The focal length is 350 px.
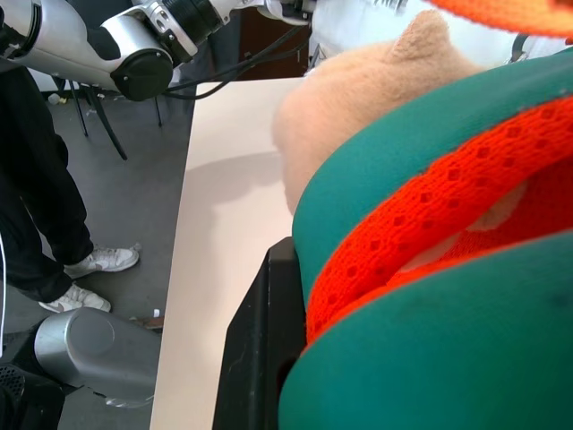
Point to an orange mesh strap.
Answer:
(429, 225)

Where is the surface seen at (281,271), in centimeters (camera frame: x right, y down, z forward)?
(0.0, 1.2, 7.4)

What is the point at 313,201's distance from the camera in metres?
0.074

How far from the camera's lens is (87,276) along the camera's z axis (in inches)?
51.60

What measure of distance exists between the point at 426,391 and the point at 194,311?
295 mm

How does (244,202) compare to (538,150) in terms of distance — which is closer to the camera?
(538,150)

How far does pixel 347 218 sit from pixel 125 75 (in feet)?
1.136

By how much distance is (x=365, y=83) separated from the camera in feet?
0.330

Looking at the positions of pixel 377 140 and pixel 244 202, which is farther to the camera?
pixel 244 202

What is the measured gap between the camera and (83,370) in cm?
36.3

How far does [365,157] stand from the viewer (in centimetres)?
6.7

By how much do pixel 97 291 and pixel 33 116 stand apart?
0.642 metres

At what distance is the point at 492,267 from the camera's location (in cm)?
5.0

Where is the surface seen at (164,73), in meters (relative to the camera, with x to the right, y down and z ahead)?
(-0.120, -0.144, 0.358)

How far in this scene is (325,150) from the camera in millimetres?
100

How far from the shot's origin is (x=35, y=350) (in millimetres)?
339

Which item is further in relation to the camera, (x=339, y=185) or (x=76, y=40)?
(x=76, y=40)

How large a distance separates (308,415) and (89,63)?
0.362m
